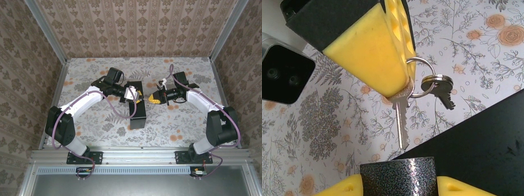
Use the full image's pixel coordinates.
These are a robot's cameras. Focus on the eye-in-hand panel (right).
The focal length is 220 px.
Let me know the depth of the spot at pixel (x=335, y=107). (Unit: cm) Looks like 40.7 cm.
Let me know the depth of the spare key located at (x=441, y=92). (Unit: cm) Looks like 11.4 cm.
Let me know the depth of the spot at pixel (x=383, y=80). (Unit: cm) Looks like 10.6 cm.
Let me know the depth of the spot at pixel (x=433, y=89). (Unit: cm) Looks like 11.3 cm.
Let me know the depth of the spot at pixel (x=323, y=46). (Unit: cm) Looks like 10.4 cm.
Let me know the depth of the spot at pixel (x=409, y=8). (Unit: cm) Looks like 45.3 cm.
